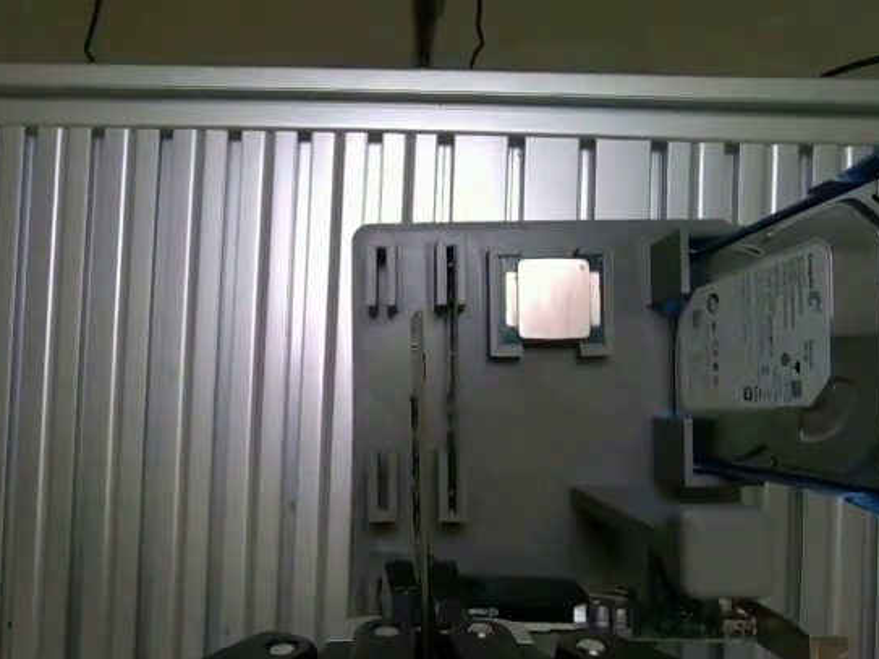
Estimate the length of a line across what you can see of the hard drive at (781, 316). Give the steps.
True span ≈ 9.7 cm
Endpoints: (781, 225), (781, 473)
Apparent span = 473 - 225 = 248 px
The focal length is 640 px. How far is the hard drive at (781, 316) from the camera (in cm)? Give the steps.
Distance from the camera = focal length * true span / apparent span = 640 * 9.7 / 248 = 25.0 cm
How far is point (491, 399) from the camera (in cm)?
34.2
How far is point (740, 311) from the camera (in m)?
0.27
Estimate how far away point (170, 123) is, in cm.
36.3
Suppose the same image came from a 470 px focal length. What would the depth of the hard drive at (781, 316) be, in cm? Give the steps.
Distance from the camera = focal length * true span / apparent span = 470 * 9.7 / 248 = 18.4 cm
